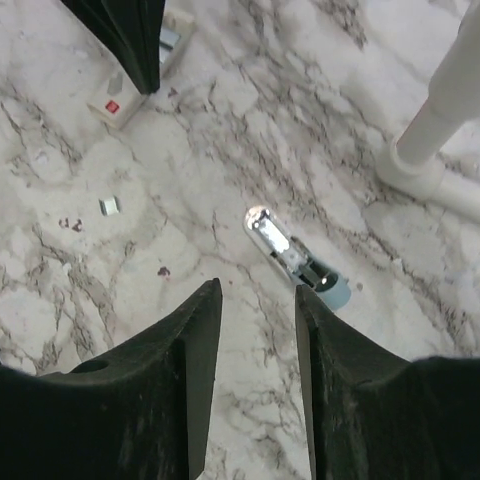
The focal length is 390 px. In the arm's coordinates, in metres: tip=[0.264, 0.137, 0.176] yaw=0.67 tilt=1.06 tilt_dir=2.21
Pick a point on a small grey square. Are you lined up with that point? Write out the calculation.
Small grey square: pixel (110, 205)
Where the gripper would land if lowered vertically: (255, 307)
Error right in the image ≈ -0.117 m
Error up in the image ≈ 0.083 m
Image right, in the arm's axes = (cos(yaw), sin(yaw)) = (cos(0.67), sin(0.67)) = (0.784, 0.621)
Image up, in the arm's axes = (-sin(yaw), cos(yaw)) = (-0.621, 0.784)
Move = error right × image right + error up × image up = -0.117 × (0.784, 0.621) + 0.083 × (-0.621, 0.784) = (-0.143, -0.008) m
Goal = tip + move = (0.264, 0.137) + (-0.143, -0.008) = (0.121, 0.129) m
Length of the move = √((-0.143)² + (-0.008)²) = 0.143 m
Lined up (within 0.02 m)? 0.143 ≥ 0.02, so no
